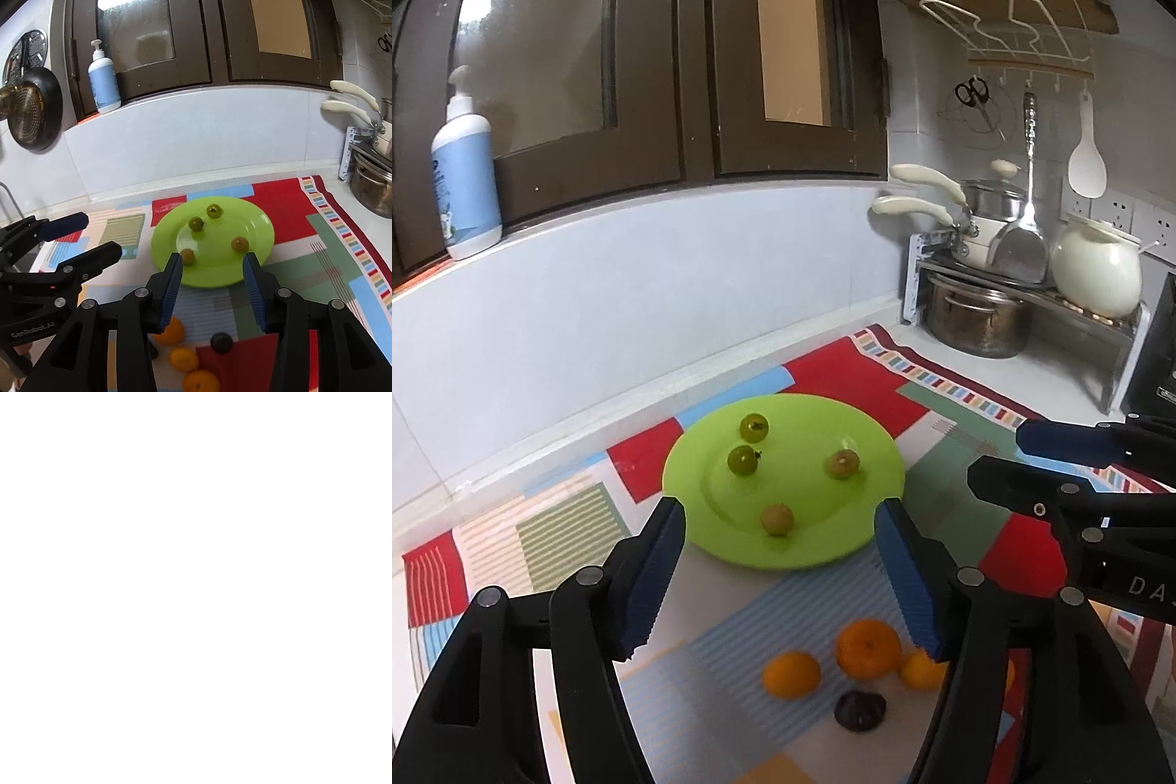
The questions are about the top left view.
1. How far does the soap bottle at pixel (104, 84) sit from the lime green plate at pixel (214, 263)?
42.6 centimeters
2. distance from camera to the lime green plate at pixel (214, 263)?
28.4 centimeters
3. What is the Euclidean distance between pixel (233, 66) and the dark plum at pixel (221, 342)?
52.1 centimeters
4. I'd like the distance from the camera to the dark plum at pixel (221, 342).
16.2 centimeters
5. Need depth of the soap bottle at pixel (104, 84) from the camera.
31.7 centimeters
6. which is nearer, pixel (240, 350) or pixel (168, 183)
pixel (240, 350)
